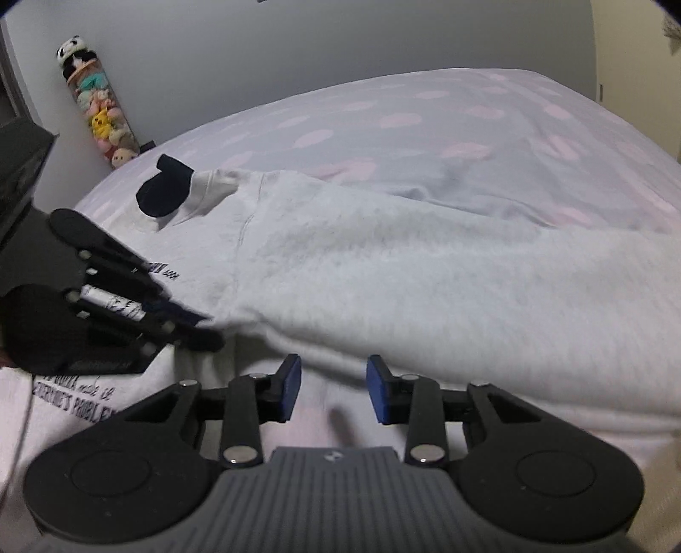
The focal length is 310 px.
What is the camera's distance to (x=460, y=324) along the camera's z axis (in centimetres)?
16.4

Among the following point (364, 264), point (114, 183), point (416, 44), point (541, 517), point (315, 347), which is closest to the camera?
point (541, 517)

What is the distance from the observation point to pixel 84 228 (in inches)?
6.10

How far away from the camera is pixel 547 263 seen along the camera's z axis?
0.582ft

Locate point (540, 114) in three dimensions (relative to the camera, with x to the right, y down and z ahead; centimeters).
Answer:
(32.2, -26.6, 36.1)

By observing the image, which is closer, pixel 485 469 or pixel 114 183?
pixel 485 469

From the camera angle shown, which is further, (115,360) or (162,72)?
(162,72)

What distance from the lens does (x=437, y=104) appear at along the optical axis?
1.498 ft

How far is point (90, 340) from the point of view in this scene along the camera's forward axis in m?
0.110

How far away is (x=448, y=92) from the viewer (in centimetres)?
50.7

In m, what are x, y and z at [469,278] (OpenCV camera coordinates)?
(0.086, -0.004, 0.188)

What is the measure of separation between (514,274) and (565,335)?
55mm

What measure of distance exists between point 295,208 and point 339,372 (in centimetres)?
18.9

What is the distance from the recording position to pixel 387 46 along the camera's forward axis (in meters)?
1.349

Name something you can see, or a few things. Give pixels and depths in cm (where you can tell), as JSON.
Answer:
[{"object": "bed", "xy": [447, 123], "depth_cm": 38.0}, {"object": "clear tube", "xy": [100, 106]}, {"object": "small dark sock", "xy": [163, 191], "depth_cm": 39.5}]

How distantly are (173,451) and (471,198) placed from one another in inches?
10.58

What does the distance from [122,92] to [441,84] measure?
222.2 cm

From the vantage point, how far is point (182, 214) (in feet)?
1.272
